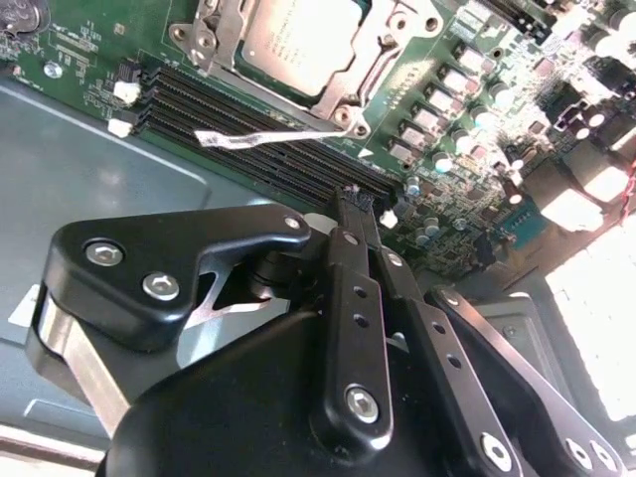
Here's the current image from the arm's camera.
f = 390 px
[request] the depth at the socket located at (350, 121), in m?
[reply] ~0.188 m
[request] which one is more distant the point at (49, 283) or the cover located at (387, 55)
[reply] the cover located at (387, 55)
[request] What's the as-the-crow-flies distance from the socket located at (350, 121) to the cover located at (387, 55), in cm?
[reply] ~3.3 cm
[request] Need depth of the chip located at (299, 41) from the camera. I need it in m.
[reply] ~0.164 m
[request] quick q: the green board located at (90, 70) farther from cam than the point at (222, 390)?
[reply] yes
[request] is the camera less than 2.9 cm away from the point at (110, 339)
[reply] no
